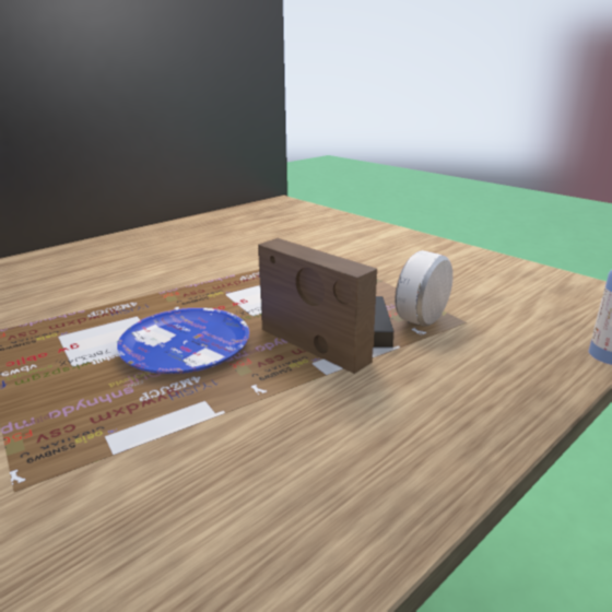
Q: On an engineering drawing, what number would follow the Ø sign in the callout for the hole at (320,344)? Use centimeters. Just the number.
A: 2.1
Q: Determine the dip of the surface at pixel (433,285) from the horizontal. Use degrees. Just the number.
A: 90
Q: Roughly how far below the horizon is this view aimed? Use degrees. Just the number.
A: 26
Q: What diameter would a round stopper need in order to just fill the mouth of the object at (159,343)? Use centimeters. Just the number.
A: 13.4
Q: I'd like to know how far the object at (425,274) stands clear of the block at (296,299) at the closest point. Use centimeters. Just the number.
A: 7.4
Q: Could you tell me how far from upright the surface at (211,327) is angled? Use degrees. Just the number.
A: 89
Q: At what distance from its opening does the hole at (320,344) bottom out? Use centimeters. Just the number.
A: 0.8
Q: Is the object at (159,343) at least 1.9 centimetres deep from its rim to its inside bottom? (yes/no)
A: No
